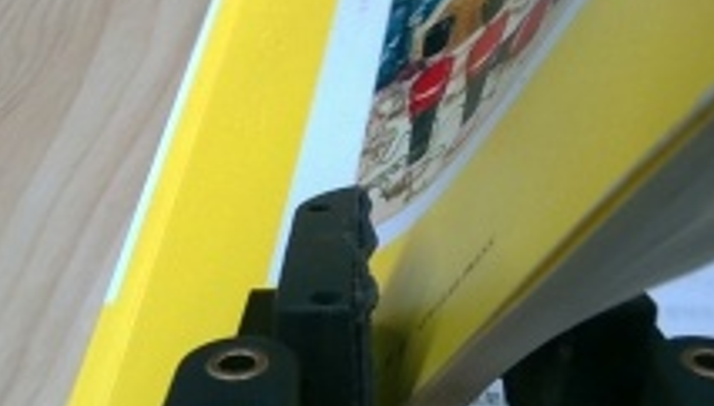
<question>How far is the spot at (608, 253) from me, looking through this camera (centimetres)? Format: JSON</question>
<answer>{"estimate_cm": 6.5}</answer>
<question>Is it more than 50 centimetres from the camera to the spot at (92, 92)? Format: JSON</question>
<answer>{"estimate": false}</answer>
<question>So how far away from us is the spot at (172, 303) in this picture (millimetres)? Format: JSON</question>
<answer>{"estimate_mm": 166}</answer>
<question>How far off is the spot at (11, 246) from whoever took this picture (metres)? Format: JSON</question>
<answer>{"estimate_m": 0.183}</answer>
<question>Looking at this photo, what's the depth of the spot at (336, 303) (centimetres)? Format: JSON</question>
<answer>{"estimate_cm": 8.1}</answer>
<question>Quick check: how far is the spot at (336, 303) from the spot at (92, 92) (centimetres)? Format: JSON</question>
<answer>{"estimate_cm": 15.6}</answer>
